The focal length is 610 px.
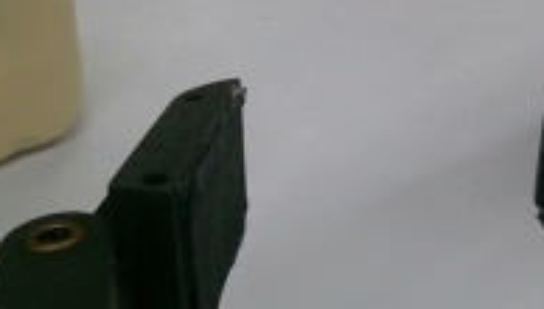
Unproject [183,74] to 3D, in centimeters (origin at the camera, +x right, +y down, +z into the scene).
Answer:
(-3.9, -3.7, 28.5)

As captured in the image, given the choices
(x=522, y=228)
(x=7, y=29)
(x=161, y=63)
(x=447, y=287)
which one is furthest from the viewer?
(x=161, y=63)

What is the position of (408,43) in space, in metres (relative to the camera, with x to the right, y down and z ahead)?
(0.074, -0.060, 0.323)

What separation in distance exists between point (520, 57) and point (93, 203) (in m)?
0.237

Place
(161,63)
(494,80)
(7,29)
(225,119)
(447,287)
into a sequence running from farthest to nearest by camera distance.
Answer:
(494,80)
(161,63)
(447,287)
(7,29)
(225,119)

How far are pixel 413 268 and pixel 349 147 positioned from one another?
0.206 ft

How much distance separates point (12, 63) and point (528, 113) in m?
0.235

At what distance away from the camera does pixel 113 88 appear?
0.274 meters

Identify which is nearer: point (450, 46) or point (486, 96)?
point (486, 96)

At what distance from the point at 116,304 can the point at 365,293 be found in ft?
0.561

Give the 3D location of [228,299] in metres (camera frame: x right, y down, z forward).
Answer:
(-0.014, 0.050, 0.218)

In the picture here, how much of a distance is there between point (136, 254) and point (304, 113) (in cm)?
20.5

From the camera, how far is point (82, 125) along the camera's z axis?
0.259 metres

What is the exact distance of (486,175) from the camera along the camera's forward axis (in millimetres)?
269

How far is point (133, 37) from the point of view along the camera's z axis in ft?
0.970

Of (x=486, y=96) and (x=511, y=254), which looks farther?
(x=486, y=96)

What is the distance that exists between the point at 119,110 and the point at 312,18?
11.7 centimetres

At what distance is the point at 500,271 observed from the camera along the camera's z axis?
23.8 cm

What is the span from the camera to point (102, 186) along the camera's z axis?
0.242 metres

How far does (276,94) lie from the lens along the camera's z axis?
285 mm

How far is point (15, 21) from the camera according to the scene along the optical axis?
19.4cm

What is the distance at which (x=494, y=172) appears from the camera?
0.271 meters

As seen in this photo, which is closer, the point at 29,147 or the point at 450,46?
the point at 29,147
